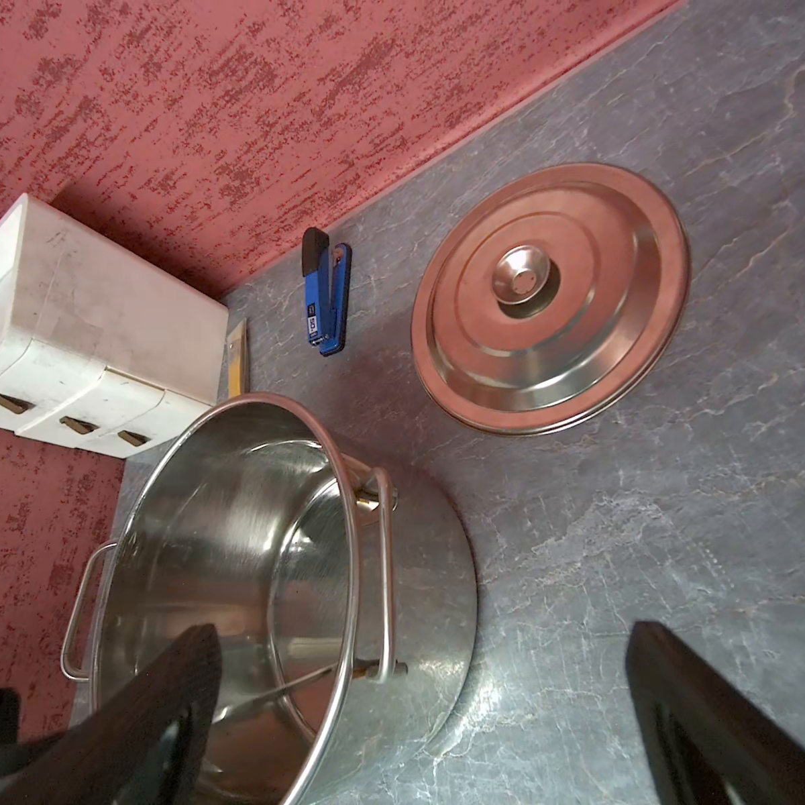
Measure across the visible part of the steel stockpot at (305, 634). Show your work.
True size ~ 29.3 cm
Edge pixels: (133, 509), (437, 731)
Size in the image = sqrt((437 - 133)**2 + (731 - 509)**2) = 376 px
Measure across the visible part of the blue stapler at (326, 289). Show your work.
True size ~ 15.0 cm
Edge pixels: (326, 234), (326, 355)
Size in the image = 355 - 234 = 121 px
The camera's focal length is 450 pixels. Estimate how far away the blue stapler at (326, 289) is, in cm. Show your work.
Distance from the camera = focal length * true size / size in the image = 450 * 15.0 / 121 = 55.8 cm
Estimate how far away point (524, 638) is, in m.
0.340
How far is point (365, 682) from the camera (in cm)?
23.4
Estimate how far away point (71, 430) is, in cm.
65.6
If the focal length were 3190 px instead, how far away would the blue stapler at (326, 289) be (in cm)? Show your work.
Distance from the camera = focal length * true size / size in the image = 3190 * 15.0 / 121 = 395.5 cm
